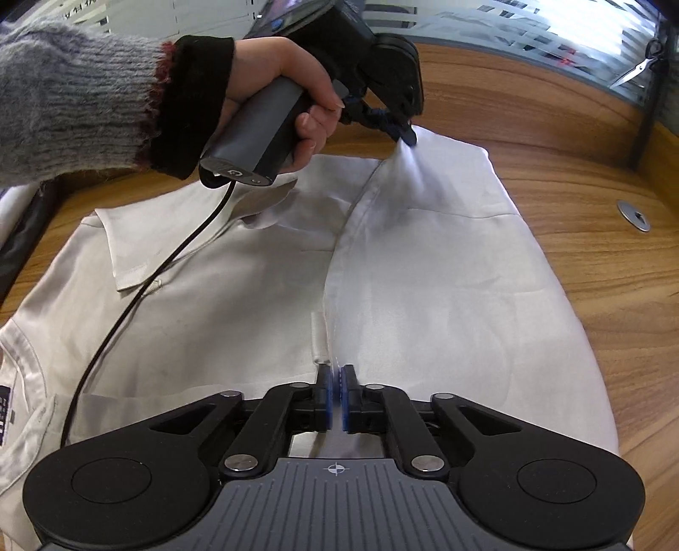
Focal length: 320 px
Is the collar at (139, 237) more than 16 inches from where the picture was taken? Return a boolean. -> False
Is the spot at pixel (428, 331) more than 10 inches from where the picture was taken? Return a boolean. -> False
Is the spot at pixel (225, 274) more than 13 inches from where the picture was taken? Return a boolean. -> False
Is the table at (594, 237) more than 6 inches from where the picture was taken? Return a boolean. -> True
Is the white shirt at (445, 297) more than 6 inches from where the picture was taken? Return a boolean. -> True
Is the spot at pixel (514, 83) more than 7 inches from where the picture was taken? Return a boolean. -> True
